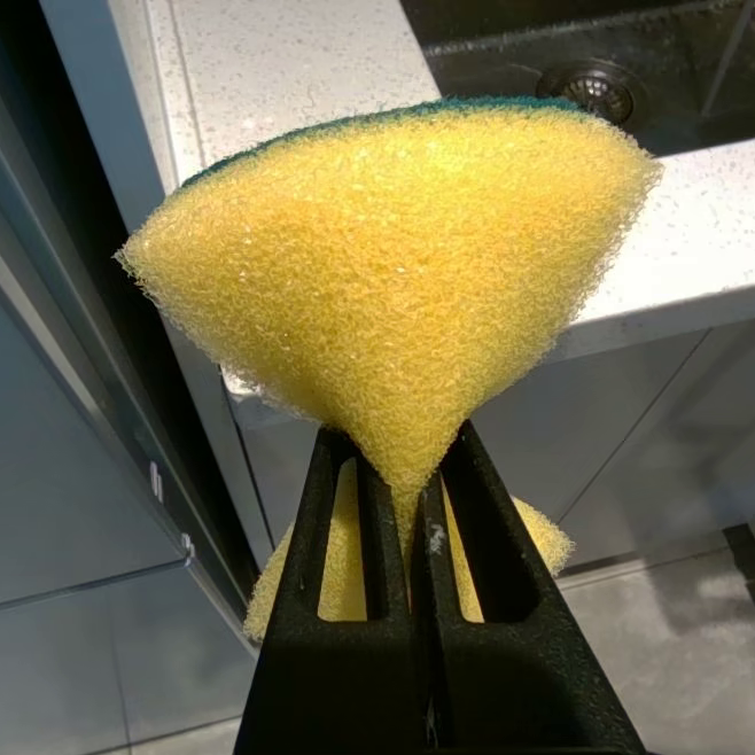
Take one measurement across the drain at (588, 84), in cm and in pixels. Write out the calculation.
Actual size ≈ 10.2 cm
Edge pixels: (550, 70), (639, 103)
Size in the image = √((639 - 550)² + (103 - 70)²) = 95 px
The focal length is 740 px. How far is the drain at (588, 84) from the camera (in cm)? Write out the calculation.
Depth = focal length × actual size / size in the image = 740 × 10.2 / 95 = 79.5 cm
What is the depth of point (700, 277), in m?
0.399
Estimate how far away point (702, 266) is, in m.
0.403
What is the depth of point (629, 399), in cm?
53.5
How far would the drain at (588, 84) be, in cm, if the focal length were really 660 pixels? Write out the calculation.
Depth = focal length × actual size / size in the image = 660 × 10.2 / 95 = 70.9 cm
